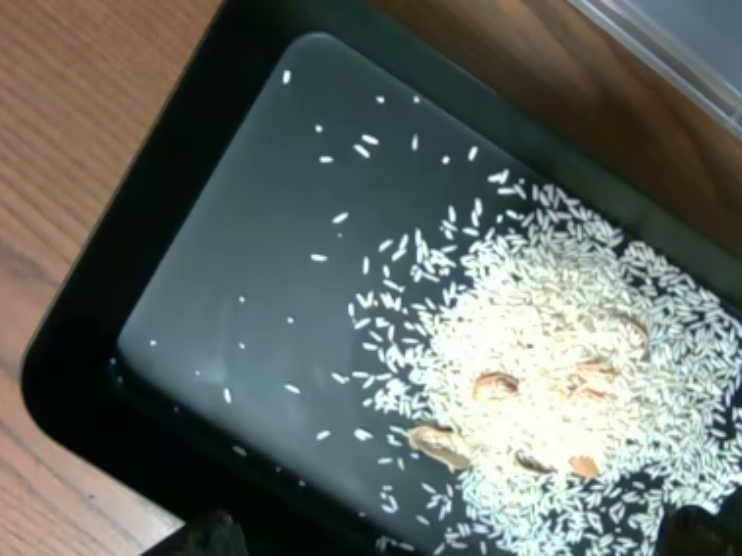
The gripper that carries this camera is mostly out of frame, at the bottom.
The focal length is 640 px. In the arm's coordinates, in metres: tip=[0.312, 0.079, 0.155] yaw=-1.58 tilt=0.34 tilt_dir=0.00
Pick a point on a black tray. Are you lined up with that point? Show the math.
Black tray: pixel (141, 421)
Going straight down, the gripper lands at: (444, 354)
Gap right in the picture ≈ -0.125 m
Gap up in the picture ≈ -0.029 m
Picture right, in the arm's axes = (cos(yaw), sin(yaw)) = (cos(-1.58), sin(-1.58)) = (-0.009, -1.000)
Picture up, in the arm's axes = (-sin(yaw), cos(yaw)) = (1.000, -0.009)
Move = gap right * picture right + gap up * picture up = -0.125 * (-0.009, -1.000) + (-0.029) * (1.000, -0.009) = (-0.028, 0.125) m
Target = tip + move = (0.312, 0.079) + (-0.028, 0.125) = (0.284, 0.204) m
Distance to move = sqrt((-0.028)^2 + 0.125^2) = 0.128 m
Lined up (within 0.02 m)? 0.128 >= 0.02, so no
